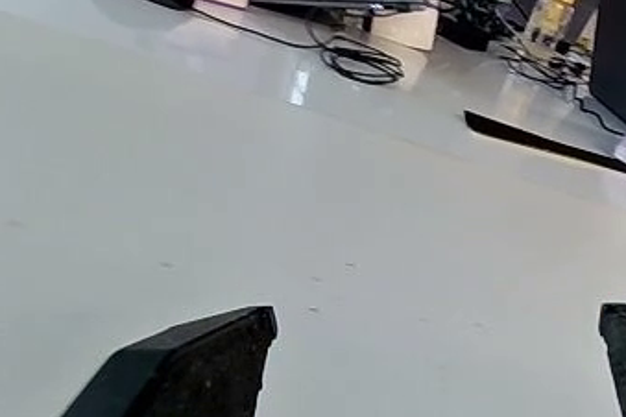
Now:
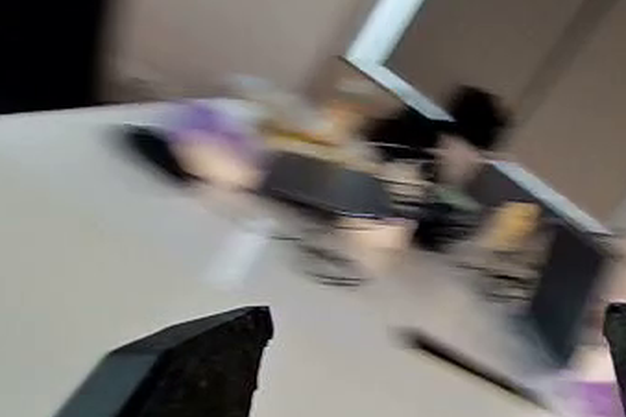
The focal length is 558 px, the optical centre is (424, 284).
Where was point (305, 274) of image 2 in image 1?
[335, 79]
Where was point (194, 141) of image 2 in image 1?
out of view
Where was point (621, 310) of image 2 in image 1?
on the gripper
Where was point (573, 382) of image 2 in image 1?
out of view
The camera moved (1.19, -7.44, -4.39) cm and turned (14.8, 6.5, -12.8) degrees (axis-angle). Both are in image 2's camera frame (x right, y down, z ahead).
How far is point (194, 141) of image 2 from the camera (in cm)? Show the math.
In image 1: out of view, so can't triangulate
Estimated depth: about 69.8 cm
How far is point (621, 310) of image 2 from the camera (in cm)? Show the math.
In image 1: it moves with the camera, so can't triangulate
Estimated depth: about 9.4 cm
